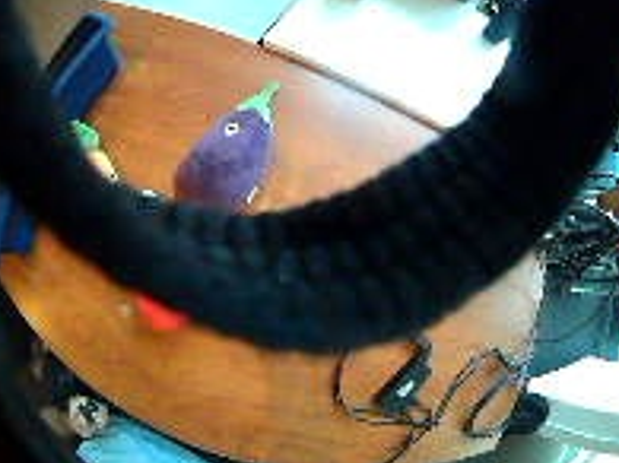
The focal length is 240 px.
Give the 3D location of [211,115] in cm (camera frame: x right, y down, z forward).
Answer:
(-14.2, -15.1, 30.0)

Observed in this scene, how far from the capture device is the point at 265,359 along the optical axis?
0.305 metres

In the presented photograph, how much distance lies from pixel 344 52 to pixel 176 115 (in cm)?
28.0

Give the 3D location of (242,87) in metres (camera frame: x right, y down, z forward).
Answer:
(-0.106, -0.201, 0.307)

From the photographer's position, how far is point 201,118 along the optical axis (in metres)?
0.298

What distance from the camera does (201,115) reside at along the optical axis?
29.8 centimetres

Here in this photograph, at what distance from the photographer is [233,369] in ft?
0.981

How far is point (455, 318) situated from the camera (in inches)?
13.90

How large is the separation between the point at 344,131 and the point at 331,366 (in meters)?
0.334

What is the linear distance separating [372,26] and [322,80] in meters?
0.172

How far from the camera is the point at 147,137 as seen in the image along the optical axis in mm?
287

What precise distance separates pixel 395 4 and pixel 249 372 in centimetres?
71.4

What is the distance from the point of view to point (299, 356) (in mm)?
311

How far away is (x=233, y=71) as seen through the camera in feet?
1.005

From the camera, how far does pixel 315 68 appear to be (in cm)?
32.2

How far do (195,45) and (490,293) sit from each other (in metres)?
0.672

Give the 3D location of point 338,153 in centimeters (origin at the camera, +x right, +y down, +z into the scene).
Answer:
(3.8, -10.9, 32.4)

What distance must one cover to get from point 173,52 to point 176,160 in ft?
0.625
